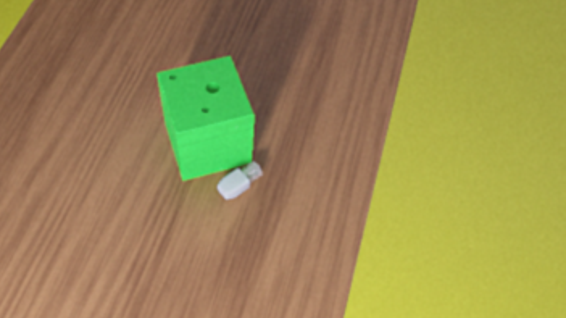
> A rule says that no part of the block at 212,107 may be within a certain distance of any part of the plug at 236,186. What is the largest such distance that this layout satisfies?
about 5 mm
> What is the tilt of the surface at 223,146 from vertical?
about 0°
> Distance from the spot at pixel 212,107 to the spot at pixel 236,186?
about 68 mm
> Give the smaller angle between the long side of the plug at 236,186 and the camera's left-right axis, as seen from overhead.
about 41°
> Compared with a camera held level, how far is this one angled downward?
about 57°
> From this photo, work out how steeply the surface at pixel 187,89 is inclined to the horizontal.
about 0°
